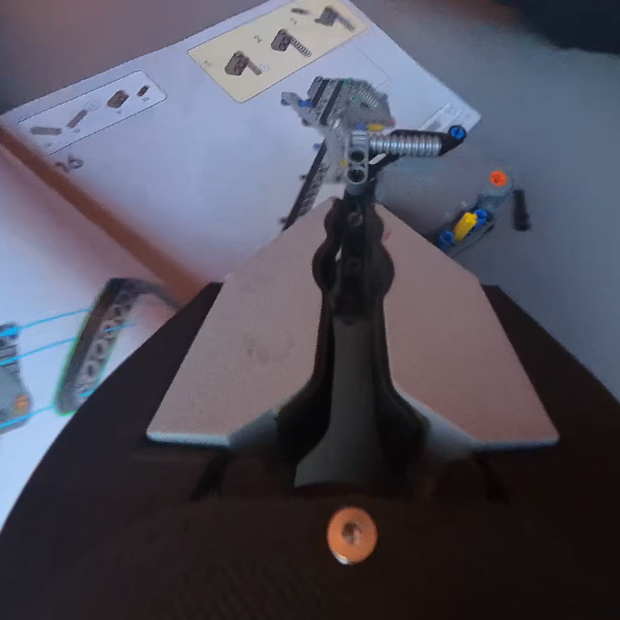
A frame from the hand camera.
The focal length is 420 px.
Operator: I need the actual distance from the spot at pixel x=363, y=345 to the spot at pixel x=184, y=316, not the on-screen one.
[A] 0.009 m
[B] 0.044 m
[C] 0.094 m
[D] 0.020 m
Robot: [C] 0.094 m
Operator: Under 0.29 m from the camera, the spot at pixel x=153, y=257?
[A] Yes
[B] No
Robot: [A] Yes
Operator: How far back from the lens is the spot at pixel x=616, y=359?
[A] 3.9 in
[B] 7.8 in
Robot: [B] 7.8 in
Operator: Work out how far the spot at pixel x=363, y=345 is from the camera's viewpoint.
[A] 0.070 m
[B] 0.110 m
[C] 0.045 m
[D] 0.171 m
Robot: [D] 0.171 m
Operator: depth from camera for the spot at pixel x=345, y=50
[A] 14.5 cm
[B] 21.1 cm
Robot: [B] 21.1 cm
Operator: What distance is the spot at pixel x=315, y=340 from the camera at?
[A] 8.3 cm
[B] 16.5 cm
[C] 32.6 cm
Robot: [A] 8.3 cm
